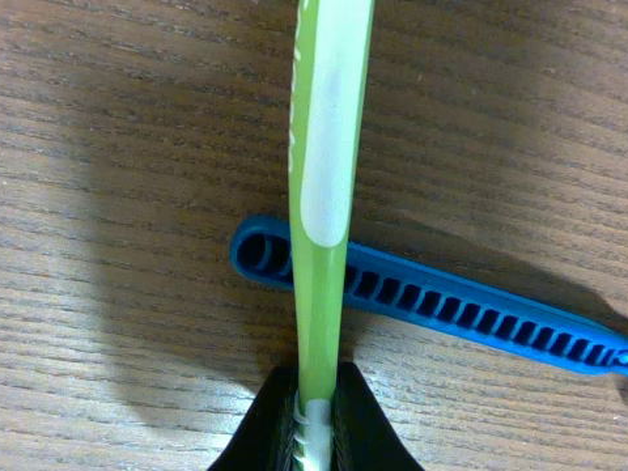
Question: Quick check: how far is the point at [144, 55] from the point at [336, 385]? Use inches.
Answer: Roughly 2.8 in

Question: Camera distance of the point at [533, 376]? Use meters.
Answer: Roughly 0.103 m

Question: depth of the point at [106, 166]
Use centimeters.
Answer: Roughly 7.9 cm

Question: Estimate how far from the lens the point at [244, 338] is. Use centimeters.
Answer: Roughly 9.2 cm

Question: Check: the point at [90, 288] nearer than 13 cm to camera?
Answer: Yes

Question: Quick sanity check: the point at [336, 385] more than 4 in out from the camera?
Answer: No

